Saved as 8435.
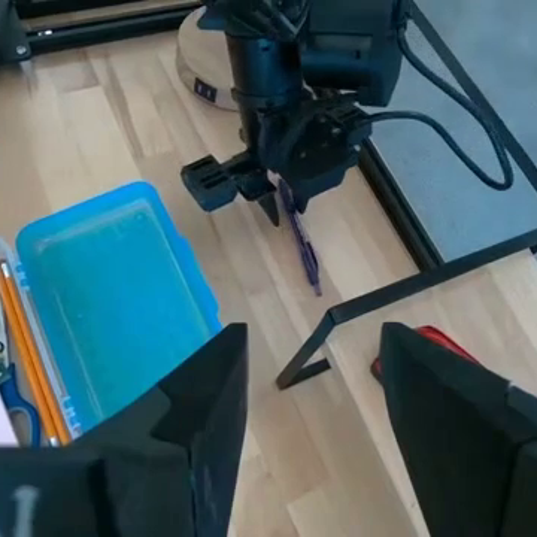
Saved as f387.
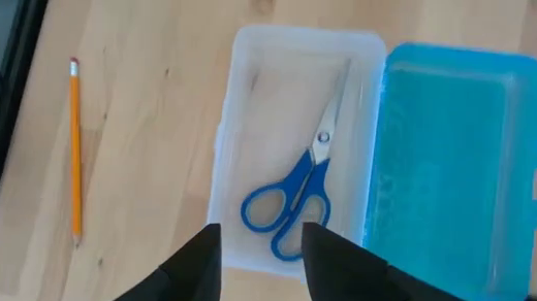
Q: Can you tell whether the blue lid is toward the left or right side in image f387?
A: right
